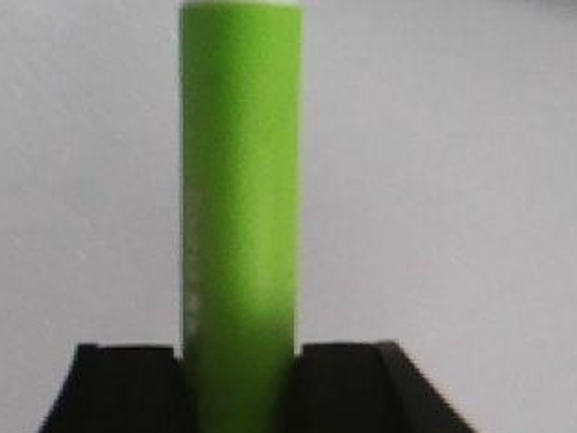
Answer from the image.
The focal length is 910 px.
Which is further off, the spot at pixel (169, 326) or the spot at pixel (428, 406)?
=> spot at pixel (169, 326)
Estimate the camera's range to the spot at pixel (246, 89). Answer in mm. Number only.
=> 99
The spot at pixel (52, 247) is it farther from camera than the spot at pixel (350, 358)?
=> yes
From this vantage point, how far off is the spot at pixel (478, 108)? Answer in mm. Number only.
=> 278
